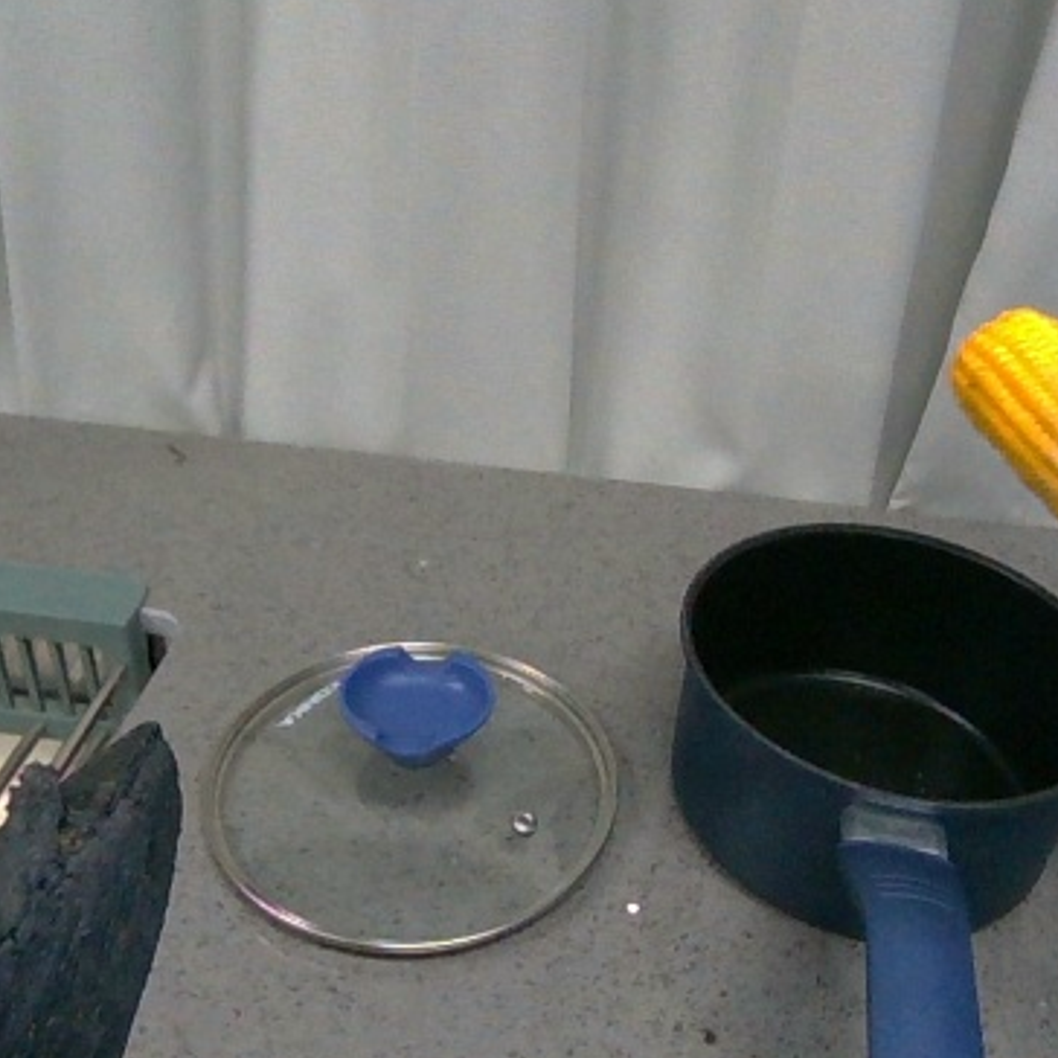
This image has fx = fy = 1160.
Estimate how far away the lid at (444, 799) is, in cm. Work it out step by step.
Actual span ≈ 16.8 cm
Opposite edges: (210, 799), (614, 799)
Apparent span = 614 − 210 = 404 px
Depth = focal length × actual span / apparent span = 1160 × 16.8 / 404 = 48.2 cm
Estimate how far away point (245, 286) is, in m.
0.686
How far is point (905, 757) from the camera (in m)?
0.519
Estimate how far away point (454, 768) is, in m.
0.502
